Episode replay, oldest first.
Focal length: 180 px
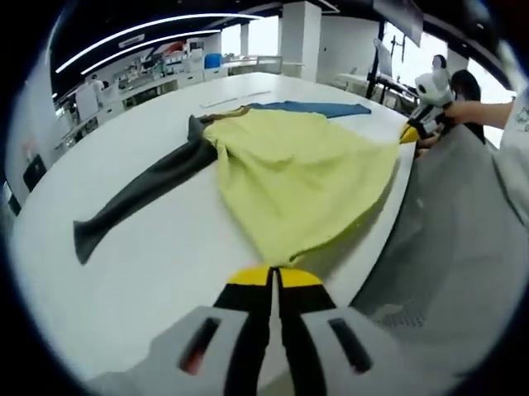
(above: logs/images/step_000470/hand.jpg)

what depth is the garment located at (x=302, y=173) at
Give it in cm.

Approx. 24.4 cm

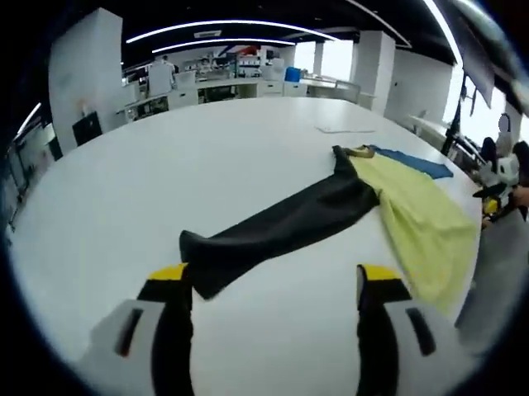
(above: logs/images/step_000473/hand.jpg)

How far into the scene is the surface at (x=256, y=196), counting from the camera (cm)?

Approx. 27.7 cm

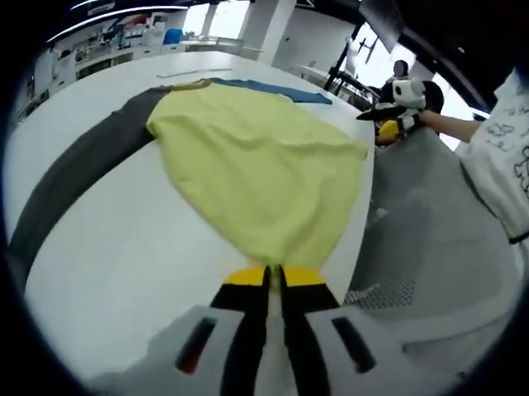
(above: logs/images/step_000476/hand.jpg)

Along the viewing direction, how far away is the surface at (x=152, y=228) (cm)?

Approx. 11.6 cm

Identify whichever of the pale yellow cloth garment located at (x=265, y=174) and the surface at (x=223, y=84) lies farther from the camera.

The surface at (x=223, y=84)

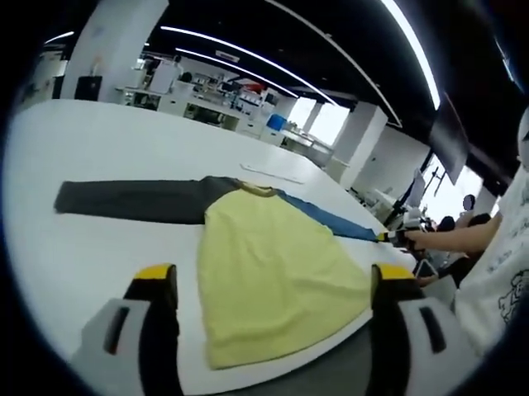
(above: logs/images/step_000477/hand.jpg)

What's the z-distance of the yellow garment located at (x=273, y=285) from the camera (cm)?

Approx. 24.4 cm

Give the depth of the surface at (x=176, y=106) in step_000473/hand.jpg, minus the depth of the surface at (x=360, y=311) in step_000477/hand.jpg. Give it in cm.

148.2 cm

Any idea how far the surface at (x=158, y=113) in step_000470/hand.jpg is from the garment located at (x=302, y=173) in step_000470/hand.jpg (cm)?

Approx. 59.5 cm

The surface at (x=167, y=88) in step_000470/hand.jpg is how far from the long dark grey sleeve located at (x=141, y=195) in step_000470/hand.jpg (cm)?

Approx. 287.4 cm

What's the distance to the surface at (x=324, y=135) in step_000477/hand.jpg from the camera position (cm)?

Approx. 570.6 cm

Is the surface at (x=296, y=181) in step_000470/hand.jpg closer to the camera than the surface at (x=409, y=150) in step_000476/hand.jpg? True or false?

True

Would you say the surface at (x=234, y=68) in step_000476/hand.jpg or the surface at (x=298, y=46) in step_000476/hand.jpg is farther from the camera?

The surface at (x=298, y=46) in step_000476/hand.jpg

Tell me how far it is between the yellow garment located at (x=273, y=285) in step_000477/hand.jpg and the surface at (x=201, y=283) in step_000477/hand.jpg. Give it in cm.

Approx. 11.1 cm

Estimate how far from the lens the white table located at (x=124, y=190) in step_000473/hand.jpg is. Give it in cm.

Approx. 27.0 cm

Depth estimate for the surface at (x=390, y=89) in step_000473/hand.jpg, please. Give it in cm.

Approx. 355.2 cm

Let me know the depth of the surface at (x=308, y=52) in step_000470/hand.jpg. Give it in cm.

Approx. 325.0 cm

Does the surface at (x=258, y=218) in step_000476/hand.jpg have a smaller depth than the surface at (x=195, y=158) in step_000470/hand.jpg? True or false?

True

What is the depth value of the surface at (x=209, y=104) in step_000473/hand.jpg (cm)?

Approx. 81.0 cm

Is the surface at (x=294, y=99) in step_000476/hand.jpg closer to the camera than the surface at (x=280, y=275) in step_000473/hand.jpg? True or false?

False

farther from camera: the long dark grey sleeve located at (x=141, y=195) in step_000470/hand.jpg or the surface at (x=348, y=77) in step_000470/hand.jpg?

The surface at (x=348, y=77) in step_000470/hand.jpg

